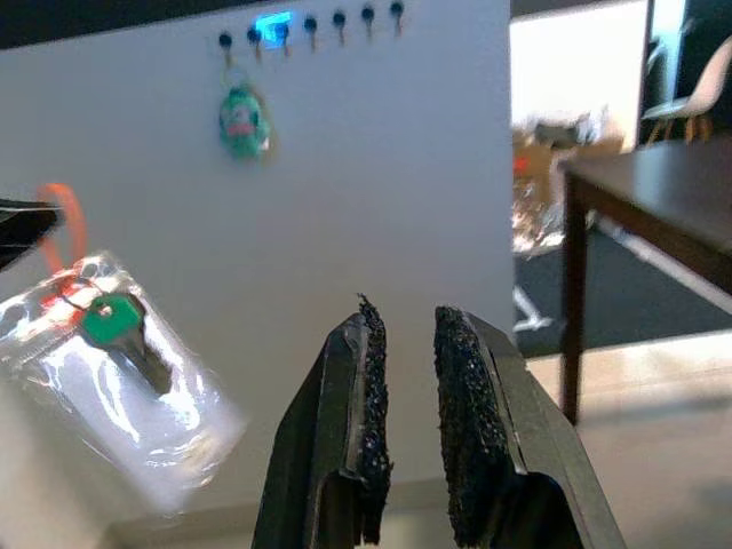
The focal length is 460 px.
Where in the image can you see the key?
(113, 324)

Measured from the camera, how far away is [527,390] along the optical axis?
0.082 metres

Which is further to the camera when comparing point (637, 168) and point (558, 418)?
point (637, 168)

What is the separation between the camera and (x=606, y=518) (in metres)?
0.062

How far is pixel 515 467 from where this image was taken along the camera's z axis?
6.7 cm

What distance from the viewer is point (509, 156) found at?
0.720 metres

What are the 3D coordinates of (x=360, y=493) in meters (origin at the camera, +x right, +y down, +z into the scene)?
(-0.001, 0.033, 0.067)

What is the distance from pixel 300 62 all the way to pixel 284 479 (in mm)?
658

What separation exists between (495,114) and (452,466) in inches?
27.06

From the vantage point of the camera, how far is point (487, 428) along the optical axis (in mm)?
73

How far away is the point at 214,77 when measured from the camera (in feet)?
2.108

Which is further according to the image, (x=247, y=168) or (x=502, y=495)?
(x=247, y=168)

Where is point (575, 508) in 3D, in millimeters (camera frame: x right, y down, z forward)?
(29, 33, 64)

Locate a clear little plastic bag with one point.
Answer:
(120, 383)

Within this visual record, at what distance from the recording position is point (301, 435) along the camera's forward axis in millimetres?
73

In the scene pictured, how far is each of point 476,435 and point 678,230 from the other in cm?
64.0

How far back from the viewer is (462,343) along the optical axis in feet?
0.295

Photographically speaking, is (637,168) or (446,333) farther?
(637,168)
